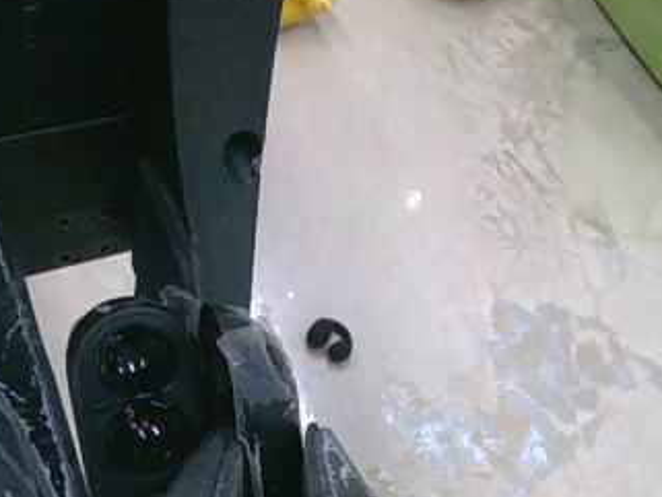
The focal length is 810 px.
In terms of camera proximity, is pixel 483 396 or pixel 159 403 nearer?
pixel 159 403

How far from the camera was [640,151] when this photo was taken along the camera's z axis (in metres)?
0.540

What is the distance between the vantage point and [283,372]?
14.0 centimetres

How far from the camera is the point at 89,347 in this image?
0.475 ft

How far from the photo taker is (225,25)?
137 mm

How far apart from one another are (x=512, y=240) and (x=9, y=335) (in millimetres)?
399

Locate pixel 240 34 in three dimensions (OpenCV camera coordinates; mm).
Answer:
(-15, -35, 139)

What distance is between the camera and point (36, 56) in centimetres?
14.3

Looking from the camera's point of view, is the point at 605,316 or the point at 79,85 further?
the point at 605,316

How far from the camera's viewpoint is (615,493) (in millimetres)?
429

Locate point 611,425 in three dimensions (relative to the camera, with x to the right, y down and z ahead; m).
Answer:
(0.154, 0.098, 0.448)

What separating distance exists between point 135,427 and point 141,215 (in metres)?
0.047

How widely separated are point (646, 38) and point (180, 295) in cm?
48.0

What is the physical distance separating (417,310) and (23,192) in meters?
0.329

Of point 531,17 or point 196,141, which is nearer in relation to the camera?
point 196,141

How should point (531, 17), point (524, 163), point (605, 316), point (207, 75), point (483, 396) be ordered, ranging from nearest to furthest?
point (207, 75), point (483, 396), point (605, 316), point (524, 163), point (531, 17)

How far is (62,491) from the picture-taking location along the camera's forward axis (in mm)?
143

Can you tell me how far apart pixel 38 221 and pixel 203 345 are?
0.052 m

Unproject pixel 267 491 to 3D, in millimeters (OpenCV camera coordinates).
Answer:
(-11, 41, 134)

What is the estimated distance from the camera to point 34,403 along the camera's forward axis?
0.139 meters

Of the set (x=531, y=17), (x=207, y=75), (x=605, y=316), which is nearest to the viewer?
(x=207, y=75)

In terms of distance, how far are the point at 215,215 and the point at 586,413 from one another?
354 millimetres

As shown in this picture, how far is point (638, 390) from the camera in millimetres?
460
